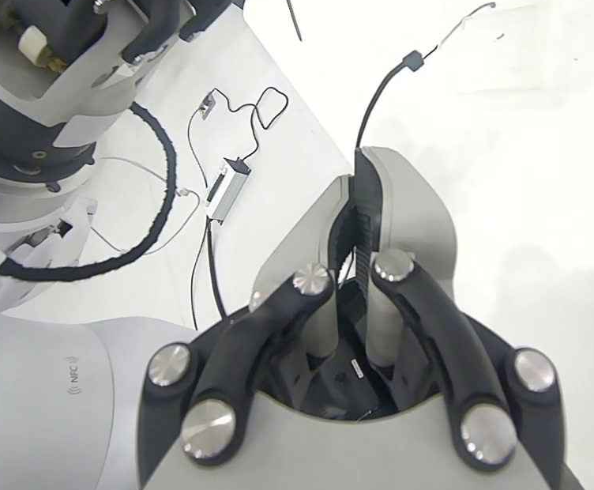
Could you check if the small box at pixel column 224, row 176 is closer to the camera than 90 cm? no
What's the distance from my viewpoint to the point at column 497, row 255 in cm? 31.6 cm
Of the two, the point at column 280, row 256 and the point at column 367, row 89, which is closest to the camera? the point at column 280, row 256
